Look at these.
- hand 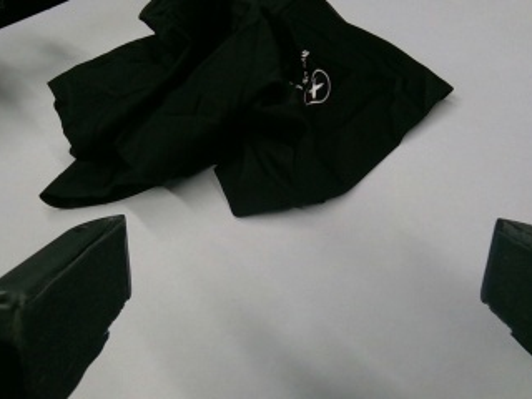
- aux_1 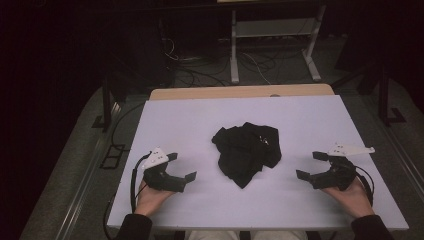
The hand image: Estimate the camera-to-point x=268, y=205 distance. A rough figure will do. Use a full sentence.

The estimated depth of point x=268, y=205 from the camera is 0.19 m.

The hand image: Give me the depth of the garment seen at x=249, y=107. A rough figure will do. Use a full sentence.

The garment seen at x=249, y=107 has a depth from the camera of 0.19 m.

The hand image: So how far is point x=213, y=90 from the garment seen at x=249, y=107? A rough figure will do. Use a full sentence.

The estimated distance from the garment seen at x=249, y=107 to point x=213, y=90 is 0.02 m.

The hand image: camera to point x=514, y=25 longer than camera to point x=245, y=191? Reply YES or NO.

YES

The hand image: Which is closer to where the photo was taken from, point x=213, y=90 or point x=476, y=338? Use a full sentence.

Comparing point x=213, y=90 with point x=476, y=338, the nearer to the camera is point x=476, y=338.

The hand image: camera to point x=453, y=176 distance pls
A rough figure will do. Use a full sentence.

The distance between the lens and point x=453, y=176 is 0.19 m.

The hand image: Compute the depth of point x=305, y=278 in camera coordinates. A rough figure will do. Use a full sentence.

The estimated depth of point x=305, y=278 from the camera is 0.16 m.

